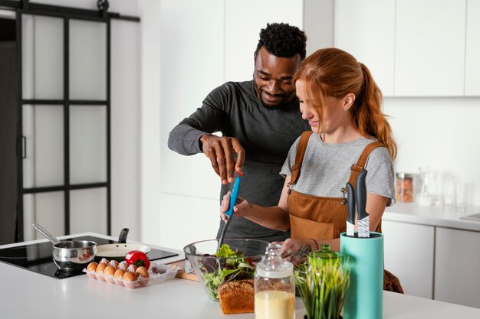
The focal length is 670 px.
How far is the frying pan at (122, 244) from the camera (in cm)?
241.0
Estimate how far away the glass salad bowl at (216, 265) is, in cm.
176.0
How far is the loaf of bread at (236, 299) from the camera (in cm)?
167.4
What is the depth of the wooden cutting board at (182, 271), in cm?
203.7
